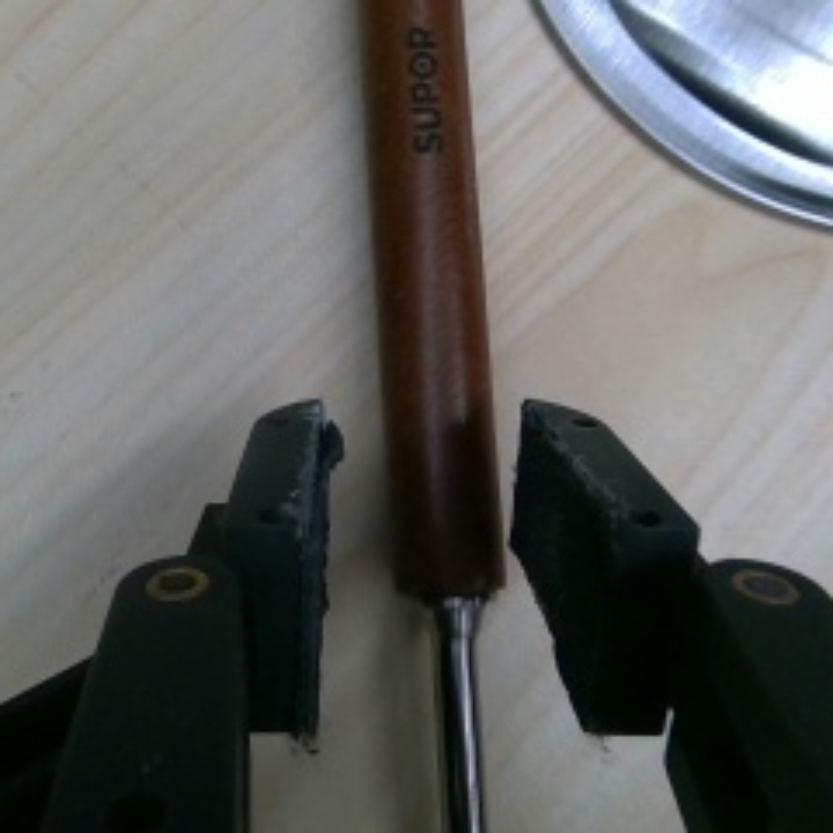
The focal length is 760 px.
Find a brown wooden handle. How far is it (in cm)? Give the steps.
Pixel: (432, 262)
Endpoints: (380, 301), (483, 294)
Size in the image = √((483 − 380)² + (301 − 294)²) = 103 px
Physical size ≈ 1.6 cm
Depth = focal length × physical size ÷ size in the image = 760 × 1.6 ÷ 103 = 11.8 cm
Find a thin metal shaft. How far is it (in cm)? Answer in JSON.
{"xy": [459, 713], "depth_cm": 9.8}
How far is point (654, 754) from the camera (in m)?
0.127
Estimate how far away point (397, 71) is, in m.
0.129
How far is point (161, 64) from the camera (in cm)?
14.0
